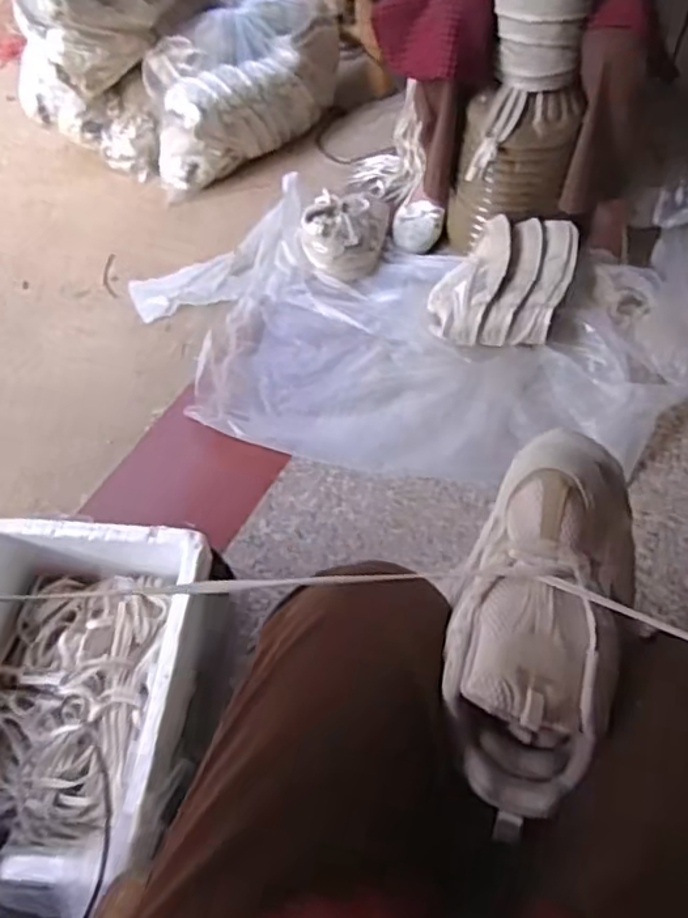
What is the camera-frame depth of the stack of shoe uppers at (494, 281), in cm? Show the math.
Opposite edges: (434, 286), (570, 286)
Real span parallel to the image plane ≈ 21.9 cm
Apparent span = 570 - 434 = 136 px
Focal length ≈ 730 px
Distance = focal length · real span / apparent span = 730 · 21.9 / 136 = 117.6 cm
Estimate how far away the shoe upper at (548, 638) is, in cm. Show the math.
Opposite edges: (553, 430), (512, 840)
Real span parallel to the image plane ≈ 27.3 cm
Apparent span = √((553 - 512)² + (840 - 430)²) = 412 px
Distance = focal length · real span / apparent span = 730 · 27.3 / 412 = 48.4 cm
